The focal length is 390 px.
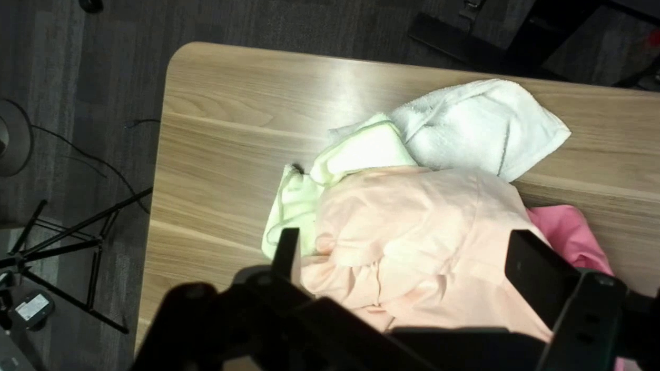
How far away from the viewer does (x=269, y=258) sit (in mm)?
539

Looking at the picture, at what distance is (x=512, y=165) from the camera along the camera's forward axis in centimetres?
45.3

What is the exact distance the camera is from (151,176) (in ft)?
4.817

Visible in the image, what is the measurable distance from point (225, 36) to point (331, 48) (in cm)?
38.5

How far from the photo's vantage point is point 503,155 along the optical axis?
453mm

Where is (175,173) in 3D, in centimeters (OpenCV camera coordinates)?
(-23.4, -1.8, 58.6)

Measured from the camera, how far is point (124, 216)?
4.973ft

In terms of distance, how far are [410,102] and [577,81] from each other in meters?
0.895

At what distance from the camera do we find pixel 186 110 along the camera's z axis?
0.573 metres

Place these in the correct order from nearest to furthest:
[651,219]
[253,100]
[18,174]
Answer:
[651,219] < [253,100] < [18,174]

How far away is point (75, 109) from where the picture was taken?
60.85 inches

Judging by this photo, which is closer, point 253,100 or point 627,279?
point 627,279

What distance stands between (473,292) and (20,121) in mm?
1885

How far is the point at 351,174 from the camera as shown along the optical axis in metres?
0.430

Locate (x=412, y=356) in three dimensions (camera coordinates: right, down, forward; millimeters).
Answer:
(16, 34, 76)

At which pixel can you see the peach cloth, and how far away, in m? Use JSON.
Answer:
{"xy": [414, 223], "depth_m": 0.385}

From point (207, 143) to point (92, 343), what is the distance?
1.507 m

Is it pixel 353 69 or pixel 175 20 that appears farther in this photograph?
pixel 175 20
